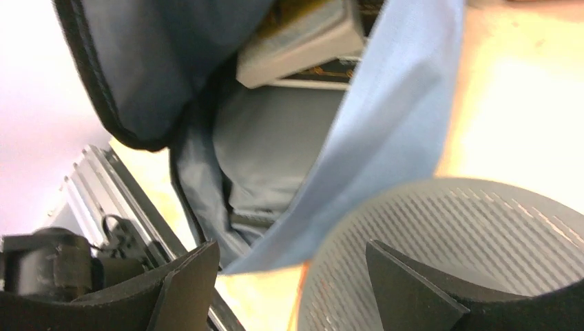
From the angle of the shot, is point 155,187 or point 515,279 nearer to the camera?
point 515,279

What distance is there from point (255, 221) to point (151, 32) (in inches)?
6.88

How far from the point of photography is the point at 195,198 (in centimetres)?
29.6

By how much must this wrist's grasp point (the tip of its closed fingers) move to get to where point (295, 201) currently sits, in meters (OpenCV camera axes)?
(0.001, -0.013, 0.075)

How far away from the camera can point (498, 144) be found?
0.24m

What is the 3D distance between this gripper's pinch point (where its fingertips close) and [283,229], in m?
0.09

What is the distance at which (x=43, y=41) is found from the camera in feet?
1.37

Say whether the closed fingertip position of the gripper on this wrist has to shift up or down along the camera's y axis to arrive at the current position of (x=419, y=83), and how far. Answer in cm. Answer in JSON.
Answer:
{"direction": "up", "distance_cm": 9.6}

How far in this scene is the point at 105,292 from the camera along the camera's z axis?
3.01 inches

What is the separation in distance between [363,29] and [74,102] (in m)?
0.47

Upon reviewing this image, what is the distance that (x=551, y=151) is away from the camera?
226 mm

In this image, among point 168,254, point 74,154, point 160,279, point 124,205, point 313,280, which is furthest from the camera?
point 74,154

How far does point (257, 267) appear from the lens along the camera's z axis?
265 millimetres

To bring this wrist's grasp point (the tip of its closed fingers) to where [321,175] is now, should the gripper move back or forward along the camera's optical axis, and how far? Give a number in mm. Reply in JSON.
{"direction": "forward", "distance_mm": 65}

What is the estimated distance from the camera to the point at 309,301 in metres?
0.21

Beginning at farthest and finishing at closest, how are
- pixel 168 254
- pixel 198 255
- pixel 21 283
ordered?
pixel 168 254 > pixel 21 283 > pixel 198 255

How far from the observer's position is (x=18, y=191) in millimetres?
492

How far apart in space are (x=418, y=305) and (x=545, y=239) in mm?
126

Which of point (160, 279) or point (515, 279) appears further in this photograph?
point (515, 279)

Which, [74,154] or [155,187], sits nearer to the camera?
[155,187]

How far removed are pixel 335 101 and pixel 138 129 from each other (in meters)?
0.18

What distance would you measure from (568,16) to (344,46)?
18.6 cm

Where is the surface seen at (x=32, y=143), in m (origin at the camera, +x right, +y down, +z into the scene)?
(-0.424, -0.041, 0.472)

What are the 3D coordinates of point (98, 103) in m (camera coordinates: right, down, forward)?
(-0.146, -0.048, 0.217)

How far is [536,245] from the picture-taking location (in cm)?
16.3

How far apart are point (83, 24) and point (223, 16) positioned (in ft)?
0.33

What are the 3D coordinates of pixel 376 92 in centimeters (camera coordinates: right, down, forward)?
(5.2, -5.1, 19.7)
